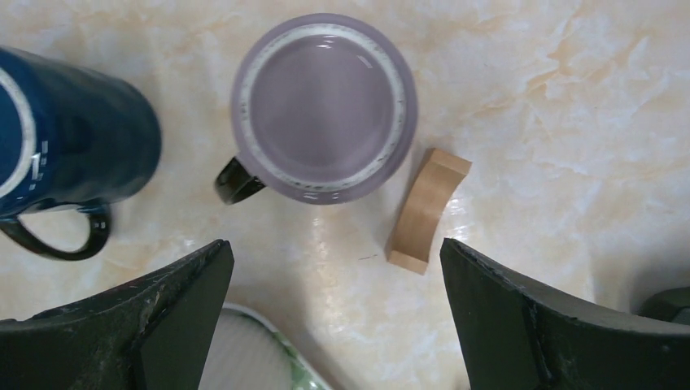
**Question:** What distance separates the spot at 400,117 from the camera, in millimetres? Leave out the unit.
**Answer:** 147

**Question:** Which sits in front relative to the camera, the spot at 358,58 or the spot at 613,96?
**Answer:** spot at 358,58

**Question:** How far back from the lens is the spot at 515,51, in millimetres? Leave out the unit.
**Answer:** 225

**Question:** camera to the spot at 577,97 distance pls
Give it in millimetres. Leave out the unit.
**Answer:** 226

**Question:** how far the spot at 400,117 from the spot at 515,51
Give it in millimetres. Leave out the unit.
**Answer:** 131

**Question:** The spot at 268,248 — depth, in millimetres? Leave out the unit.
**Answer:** 245

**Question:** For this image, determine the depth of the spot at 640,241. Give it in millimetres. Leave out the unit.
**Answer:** 233

